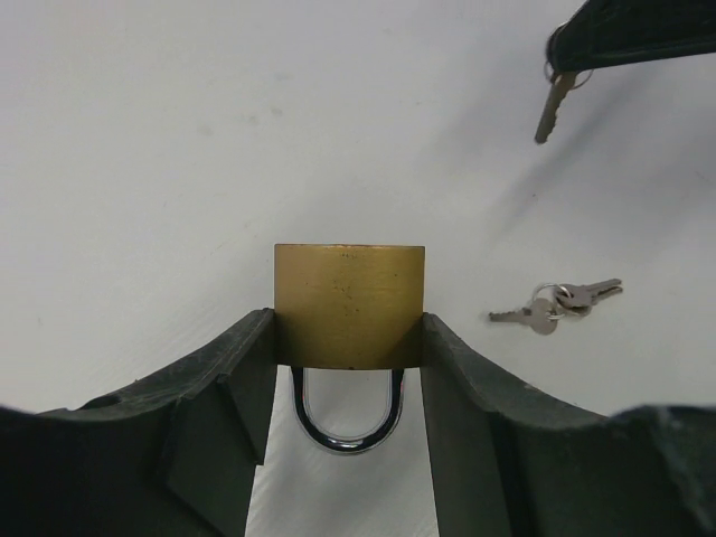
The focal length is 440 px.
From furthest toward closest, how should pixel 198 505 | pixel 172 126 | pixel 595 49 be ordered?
pixel 172 126, pixel 595 49, pixel 198 505

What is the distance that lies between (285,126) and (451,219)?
0.400 ft

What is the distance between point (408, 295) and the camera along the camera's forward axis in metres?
0.139

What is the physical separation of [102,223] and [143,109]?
8.6 centimetres

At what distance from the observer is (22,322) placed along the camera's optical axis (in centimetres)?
22.1

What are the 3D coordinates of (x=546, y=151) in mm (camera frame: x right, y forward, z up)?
(121, 288, 80)

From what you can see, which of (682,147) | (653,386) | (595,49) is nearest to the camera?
(595,49)

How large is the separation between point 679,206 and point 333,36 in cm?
26.3

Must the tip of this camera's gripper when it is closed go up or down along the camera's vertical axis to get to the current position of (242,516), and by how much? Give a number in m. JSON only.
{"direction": "down", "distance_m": 0.046}

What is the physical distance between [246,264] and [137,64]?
174 millimetres

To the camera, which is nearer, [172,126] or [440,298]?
[440,298]

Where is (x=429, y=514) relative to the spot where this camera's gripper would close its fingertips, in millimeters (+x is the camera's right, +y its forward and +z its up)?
(35, 49, -94)

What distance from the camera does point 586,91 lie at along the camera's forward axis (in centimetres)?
31.3

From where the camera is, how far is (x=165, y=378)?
8.7 cm

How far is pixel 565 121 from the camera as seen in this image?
0.983 ft

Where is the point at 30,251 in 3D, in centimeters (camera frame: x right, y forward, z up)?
(-18.2, 23.7, 1.2)

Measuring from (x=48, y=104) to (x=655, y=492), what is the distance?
0.354m

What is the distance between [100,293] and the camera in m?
0.230

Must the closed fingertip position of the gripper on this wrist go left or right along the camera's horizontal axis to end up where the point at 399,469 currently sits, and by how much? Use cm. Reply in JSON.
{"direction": "right", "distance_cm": 2.2}

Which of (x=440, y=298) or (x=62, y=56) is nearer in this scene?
(x=440, y=298)

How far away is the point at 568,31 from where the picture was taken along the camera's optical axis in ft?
0.497

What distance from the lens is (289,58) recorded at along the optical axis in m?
0.307

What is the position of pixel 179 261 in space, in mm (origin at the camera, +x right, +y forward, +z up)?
(-101, 240, 6)

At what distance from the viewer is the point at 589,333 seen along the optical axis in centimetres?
23.8

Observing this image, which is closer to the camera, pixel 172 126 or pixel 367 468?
pixel 367 468

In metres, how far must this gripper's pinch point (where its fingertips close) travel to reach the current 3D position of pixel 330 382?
0.080

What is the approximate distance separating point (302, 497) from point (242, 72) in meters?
0.267
